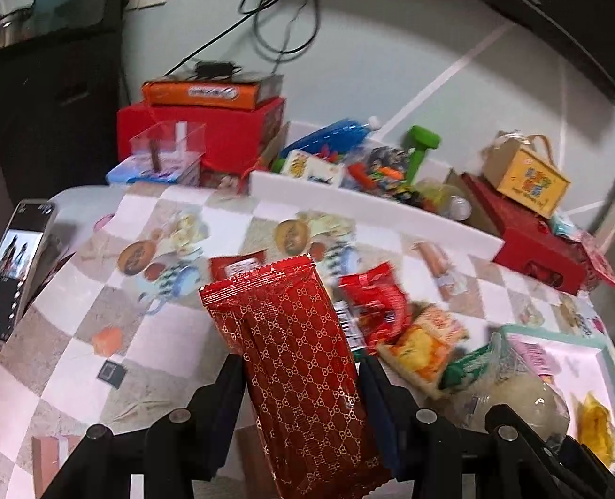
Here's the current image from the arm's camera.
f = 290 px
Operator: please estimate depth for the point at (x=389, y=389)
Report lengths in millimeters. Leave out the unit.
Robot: 90
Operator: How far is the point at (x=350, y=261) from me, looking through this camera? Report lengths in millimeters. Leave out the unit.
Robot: 319
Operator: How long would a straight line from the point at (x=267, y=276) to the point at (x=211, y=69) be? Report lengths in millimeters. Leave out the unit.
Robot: 490
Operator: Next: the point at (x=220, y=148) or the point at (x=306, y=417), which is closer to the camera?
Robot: point at (x=306, y=417)
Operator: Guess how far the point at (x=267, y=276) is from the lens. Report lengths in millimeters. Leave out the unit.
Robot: 139
